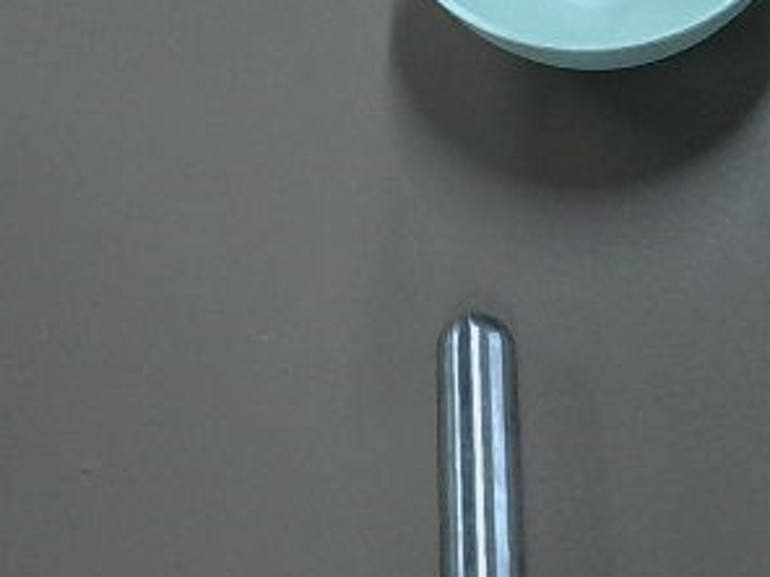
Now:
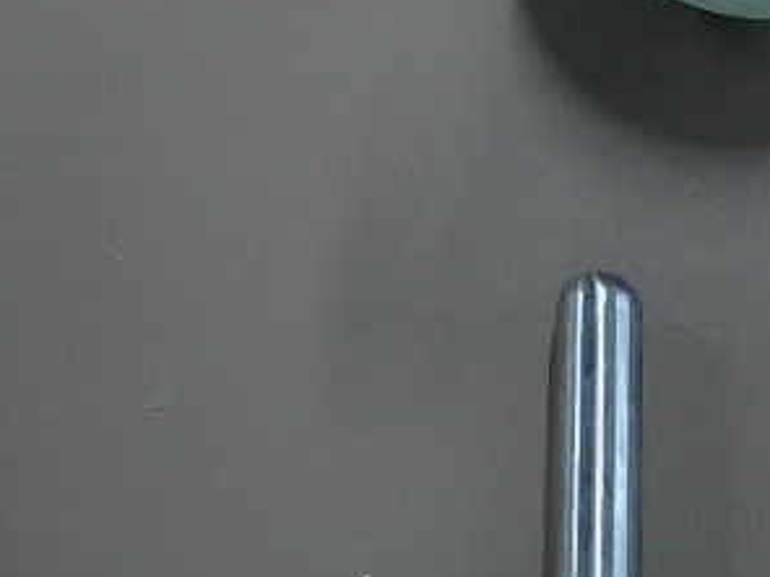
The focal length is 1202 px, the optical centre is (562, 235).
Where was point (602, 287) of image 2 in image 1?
[475, 327]
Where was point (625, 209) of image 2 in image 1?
[499, 252]
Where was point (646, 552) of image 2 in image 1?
[534, 568]
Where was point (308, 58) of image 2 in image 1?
[204, 137]
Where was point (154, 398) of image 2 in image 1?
[81, 462]
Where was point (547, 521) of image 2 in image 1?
[438, 546]
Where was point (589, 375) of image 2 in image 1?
[466, 409]
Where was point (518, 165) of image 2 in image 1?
[400, 219]
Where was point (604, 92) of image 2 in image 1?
[475, 146]
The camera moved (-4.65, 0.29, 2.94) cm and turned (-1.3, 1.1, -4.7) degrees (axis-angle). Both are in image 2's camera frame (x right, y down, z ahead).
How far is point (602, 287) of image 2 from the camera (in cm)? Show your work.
Match in image 1: (475, 327)
Lens distortion: small
With the camera's turn undone = (475, 327) rotated by (1.3, -1.1, 4.7) degrees = (446, 291)
Shift in x = 446 - 602 = -156 px
Pixels from centre = 446 - 562 = -116 px
Depth = (focal length * move right - pixels from centre * move ahead) / shift = (1202 * (-4.65) - (-116) * 2.94) / (-156) = (-5589.3 - (-341.04)) / (-156) = -5248.26 / (-156) = 33.6 cm
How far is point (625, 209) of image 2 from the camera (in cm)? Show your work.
Match in image 1: (499, 252)
Lens distortion: small
With the camera's turn undone = (499, 252) rotated by (1.3, -1.1, 4.7) degrees = (476, 219)
Shift in x = 476 - 625 = -149 px
Pixels from centre = 476 - 562 = -86 px
Depth = (focal length * move right - pixels from centre * move ahead) / shift = (1202 * (-4.65) - (-86) * 2.94) / (-149) = (-5589.3 - (-252.84)) / (-149) = -5336.46 / (-149) = 35.8 cm
